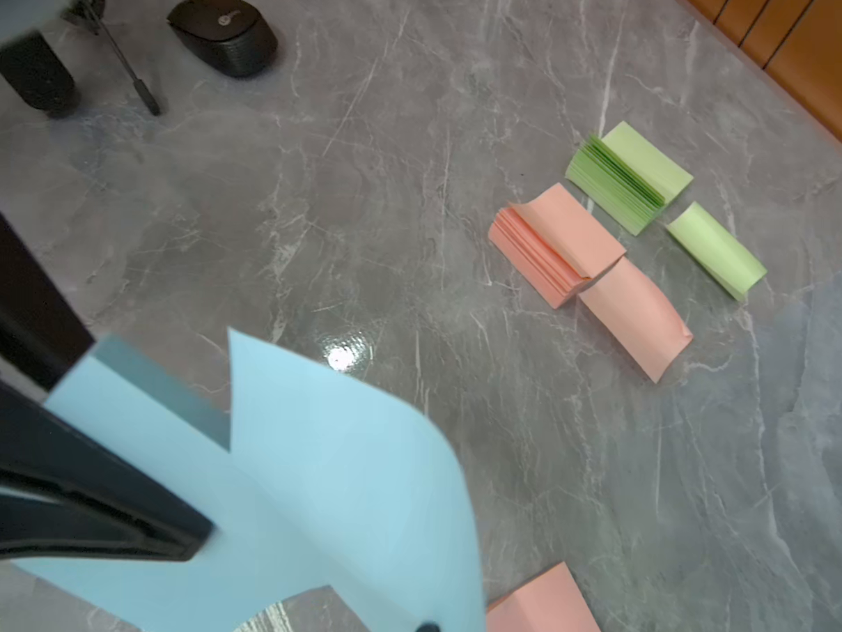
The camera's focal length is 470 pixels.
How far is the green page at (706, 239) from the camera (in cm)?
35.2
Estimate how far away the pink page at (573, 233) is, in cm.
36.0
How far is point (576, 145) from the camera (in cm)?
40.2
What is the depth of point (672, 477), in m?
0.31
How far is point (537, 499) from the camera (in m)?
0.30
